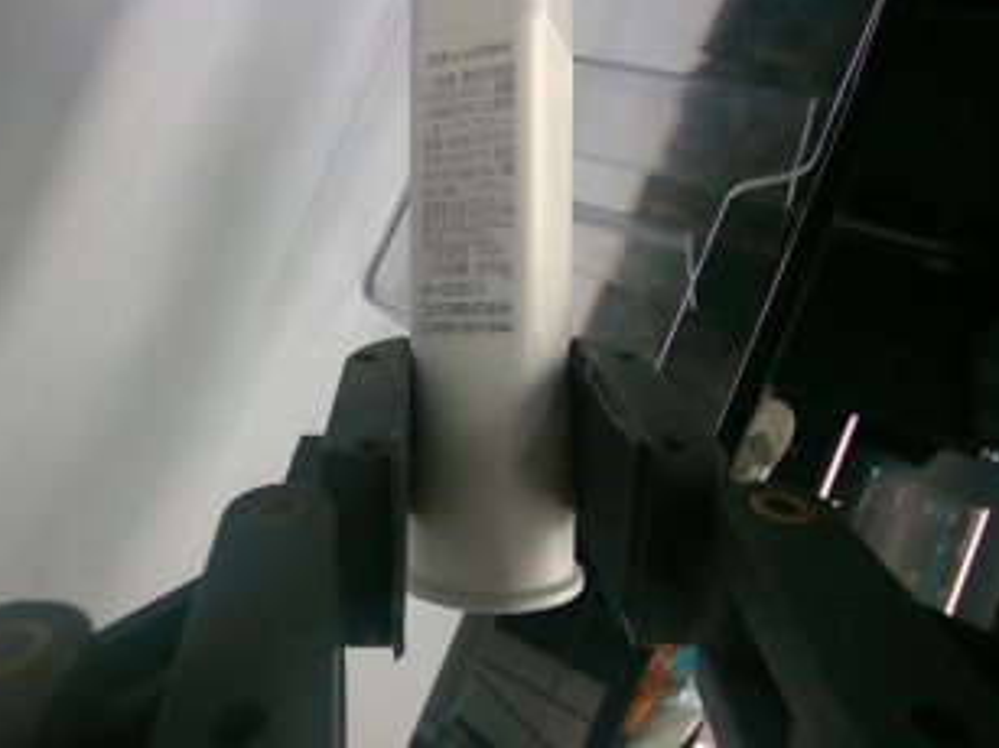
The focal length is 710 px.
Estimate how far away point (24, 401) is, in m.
0.124
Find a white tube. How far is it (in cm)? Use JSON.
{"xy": [492, 564], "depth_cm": 8.5}
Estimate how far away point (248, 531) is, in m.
0.063
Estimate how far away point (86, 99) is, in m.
0.115
